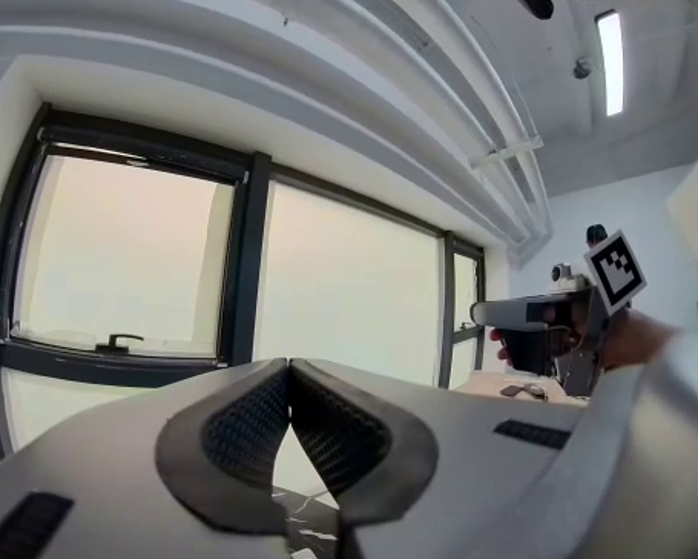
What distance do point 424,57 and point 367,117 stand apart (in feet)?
1.165

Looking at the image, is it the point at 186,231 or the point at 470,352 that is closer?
the point at 186,231

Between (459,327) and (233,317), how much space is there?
79.59 inches

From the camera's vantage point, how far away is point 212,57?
0.442 m

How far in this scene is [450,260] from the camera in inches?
76.05

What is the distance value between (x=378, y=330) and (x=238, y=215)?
1.010 m

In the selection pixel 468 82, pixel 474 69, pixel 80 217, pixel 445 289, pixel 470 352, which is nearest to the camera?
pixel 80 217

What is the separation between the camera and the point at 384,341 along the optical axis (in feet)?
4.714

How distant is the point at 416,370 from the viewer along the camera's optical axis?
1.678 m

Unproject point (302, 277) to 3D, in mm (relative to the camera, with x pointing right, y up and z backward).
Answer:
(-211, 8, -1063)

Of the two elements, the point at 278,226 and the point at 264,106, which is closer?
the point at 264,106

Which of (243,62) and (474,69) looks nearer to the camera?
(243,62)

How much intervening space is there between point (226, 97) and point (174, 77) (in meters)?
0.167

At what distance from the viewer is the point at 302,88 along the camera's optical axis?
0.675 meters

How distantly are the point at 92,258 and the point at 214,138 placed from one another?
25.03 inches

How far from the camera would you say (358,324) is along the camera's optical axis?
1.289 metres

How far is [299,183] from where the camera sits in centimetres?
100.1

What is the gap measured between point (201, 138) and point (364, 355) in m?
1.330

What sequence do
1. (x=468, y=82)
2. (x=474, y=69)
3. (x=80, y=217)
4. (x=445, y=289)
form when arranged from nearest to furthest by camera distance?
(x=80, y=217) < (x=474, y=69) < (x=468, y=82) < (x=445, y=289)

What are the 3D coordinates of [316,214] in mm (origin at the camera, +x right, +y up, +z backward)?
(-155, 327, -1123)

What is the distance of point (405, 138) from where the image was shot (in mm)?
1077

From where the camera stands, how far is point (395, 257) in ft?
5.037

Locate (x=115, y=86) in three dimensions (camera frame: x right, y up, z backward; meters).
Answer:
(-0.649, 0.559, -0.307)
